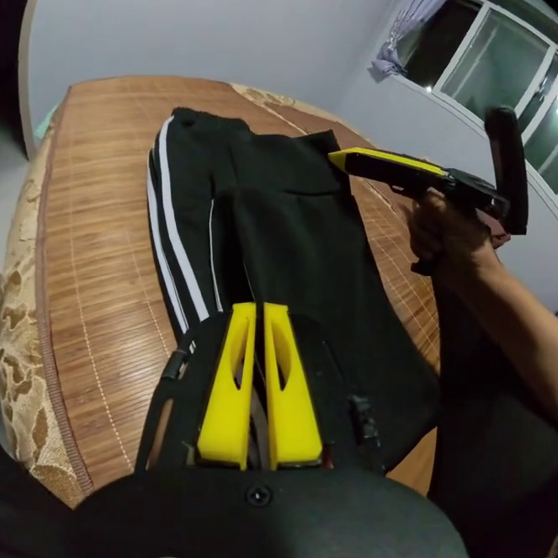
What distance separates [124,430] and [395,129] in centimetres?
256.2

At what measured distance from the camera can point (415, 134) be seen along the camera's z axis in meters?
1.712

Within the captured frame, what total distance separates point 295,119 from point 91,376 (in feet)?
3.859

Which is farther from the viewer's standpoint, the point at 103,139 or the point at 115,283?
the point at 103,139

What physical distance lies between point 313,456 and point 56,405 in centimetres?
21.9

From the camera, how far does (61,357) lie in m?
0.151

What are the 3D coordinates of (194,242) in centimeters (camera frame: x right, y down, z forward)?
(-9.9, -4.5, 27.0)

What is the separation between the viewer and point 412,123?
1.703m

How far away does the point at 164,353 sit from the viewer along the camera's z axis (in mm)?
200

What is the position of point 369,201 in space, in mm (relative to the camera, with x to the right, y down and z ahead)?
(255, -220, 631)

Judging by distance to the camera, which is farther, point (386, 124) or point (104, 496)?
point (386, 124)

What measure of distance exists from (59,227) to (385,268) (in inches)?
21.55

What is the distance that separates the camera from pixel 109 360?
17.2 centimetres

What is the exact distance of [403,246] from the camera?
0.555 meters

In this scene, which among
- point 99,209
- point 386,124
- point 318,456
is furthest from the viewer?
point 386,124

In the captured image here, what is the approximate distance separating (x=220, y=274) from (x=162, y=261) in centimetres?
7.3

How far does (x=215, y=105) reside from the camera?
728 mm

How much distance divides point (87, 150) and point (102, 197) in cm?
18.9

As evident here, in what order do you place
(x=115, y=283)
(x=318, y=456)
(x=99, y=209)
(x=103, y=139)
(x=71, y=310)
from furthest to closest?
(x=103, y=139), (x=99, y=209), (x=115, y=283), (x=71, y=310), (x=318, y=456)

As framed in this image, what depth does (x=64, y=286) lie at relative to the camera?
19.0 centimetres

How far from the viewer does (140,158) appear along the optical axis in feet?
1.230

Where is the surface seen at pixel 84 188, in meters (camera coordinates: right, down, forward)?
(-0.296, -0.153, 0.281)

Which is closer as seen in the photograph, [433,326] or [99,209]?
[99,209]
